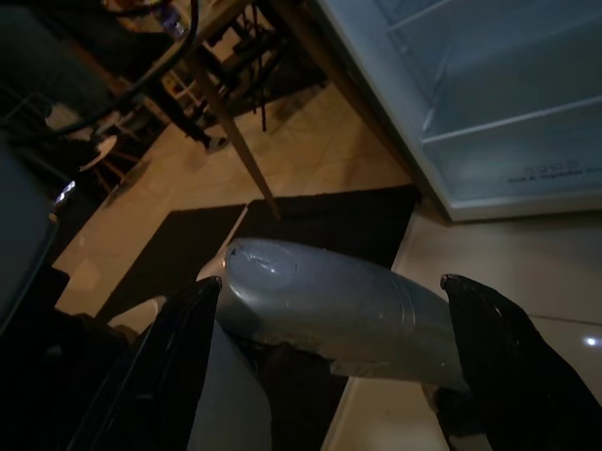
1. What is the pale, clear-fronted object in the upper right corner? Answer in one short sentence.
It looks like a clear drawer or bin inside an open refrigerator.
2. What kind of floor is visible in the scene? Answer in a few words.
A pale tiled floor
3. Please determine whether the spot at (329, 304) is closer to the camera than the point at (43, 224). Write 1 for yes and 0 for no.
0
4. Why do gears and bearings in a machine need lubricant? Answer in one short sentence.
Lubricant reduces friction and wear between the moving parts.
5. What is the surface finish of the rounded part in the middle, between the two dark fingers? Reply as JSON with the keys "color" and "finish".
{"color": "silver-grey", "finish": "smooth"}
